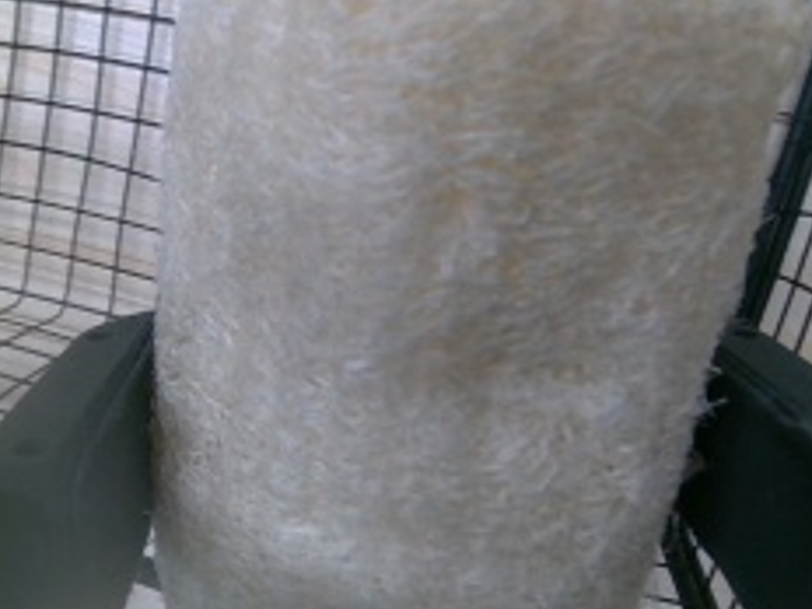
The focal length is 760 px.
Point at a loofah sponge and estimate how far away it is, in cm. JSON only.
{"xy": [481, 85], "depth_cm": 5.6}
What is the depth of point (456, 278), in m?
0.062
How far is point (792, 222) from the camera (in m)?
0.160
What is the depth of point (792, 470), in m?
0.074
